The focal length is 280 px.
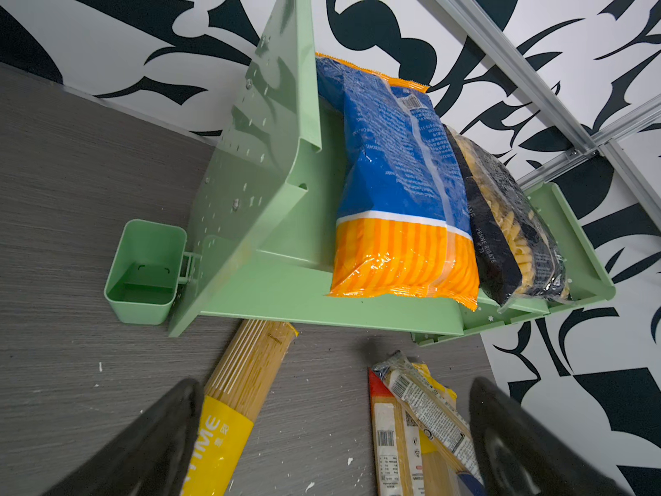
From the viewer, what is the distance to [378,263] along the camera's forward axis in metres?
0.199

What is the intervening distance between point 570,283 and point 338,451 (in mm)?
436

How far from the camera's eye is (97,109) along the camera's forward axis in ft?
1.428

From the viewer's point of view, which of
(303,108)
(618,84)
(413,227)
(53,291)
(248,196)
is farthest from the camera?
(618,84)

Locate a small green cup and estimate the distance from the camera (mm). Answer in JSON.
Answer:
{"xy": [141, 310], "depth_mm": 299}

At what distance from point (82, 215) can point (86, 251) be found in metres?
0.051

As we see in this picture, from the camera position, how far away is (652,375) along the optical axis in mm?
576

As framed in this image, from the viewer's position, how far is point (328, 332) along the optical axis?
51.9 cm

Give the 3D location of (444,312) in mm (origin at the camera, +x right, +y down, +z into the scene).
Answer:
(220, 114, 535)

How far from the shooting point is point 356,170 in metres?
0.204

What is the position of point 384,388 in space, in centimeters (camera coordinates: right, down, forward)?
(9.9, 23.5, 50.9)

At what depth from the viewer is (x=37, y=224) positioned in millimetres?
343

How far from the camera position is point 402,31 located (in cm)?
43.9

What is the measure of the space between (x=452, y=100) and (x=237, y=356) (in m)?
0.597

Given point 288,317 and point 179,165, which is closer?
point 288,317

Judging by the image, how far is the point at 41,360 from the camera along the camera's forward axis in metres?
0.304

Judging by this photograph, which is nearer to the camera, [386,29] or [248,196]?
[248,196]

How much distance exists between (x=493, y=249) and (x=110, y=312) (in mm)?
466
